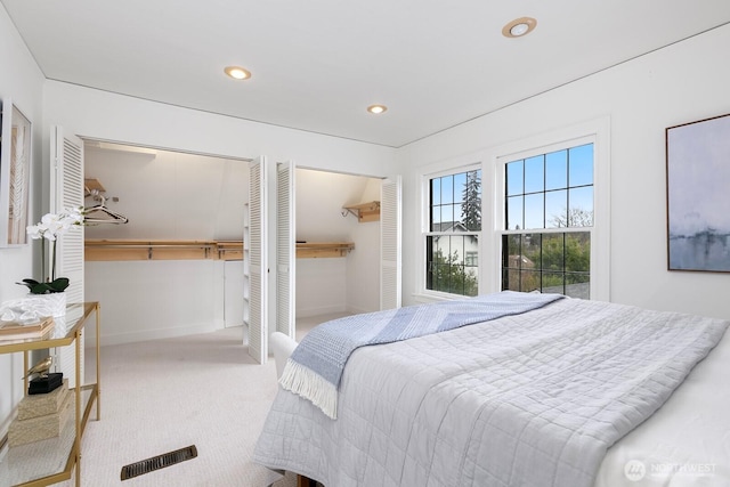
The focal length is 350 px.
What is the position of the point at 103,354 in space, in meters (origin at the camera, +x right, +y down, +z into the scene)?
(-2.80, 1.18, 3.72)

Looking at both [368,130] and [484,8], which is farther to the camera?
[368,130]

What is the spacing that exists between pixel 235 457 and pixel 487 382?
162cm

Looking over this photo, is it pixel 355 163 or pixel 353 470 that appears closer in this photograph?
pixel 353 470

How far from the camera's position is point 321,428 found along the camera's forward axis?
143cm

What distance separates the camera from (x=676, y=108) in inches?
88.6

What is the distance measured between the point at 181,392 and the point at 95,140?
2239 mm

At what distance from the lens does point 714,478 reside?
64 cm

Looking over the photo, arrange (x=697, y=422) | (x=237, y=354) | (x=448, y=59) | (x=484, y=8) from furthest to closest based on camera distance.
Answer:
1. (x=237, y=354)
2. (x=448, y=59)
3. (x=484, y=8)
4. (x=697, y=422)

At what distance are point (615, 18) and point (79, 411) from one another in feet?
11.3

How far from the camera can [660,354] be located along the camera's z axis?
1255mm

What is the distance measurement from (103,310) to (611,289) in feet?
16.6

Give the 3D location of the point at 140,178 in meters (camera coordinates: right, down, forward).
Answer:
(-2.57, -0.74, 3.99)

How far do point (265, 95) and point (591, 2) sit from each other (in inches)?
94.1

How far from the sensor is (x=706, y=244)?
211cm

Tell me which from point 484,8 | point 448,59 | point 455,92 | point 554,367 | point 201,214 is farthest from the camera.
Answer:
point 201,214

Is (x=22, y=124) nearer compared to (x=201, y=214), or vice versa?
(x=22, y=124)

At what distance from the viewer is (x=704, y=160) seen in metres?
2.12

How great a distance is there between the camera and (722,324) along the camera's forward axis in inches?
64.0

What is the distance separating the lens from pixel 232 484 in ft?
5.66

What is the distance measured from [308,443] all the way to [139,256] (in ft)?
12.3

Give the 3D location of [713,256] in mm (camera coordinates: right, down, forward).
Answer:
(2091, 75, 2090)

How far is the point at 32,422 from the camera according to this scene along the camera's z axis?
170 cm
